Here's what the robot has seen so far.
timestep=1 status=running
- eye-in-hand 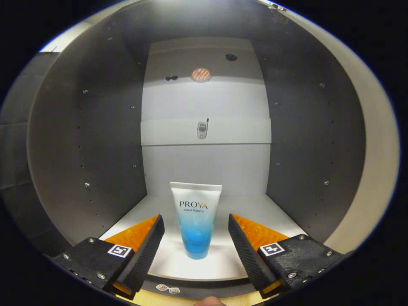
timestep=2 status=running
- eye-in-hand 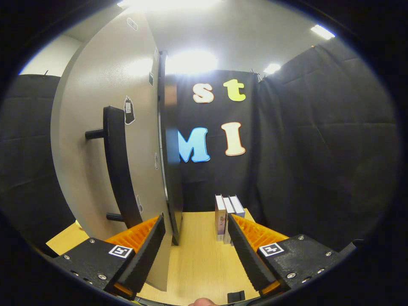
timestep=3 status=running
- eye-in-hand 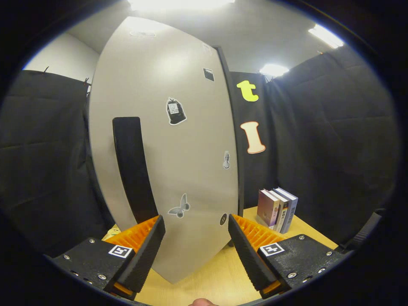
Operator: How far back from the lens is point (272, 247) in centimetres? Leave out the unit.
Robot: 6.5
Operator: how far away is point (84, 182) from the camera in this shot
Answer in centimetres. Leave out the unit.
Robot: 70.4
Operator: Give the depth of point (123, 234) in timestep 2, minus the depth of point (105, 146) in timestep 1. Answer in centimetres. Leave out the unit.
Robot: -11.4
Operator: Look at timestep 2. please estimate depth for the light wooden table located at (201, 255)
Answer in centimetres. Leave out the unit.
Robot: 42.5
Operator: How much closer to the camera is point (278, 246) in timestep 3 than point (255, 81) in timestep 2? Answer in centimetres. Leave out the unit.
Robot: 105.0
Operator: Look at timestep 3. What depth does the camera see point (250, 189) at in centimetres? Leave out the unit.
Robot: 105.3
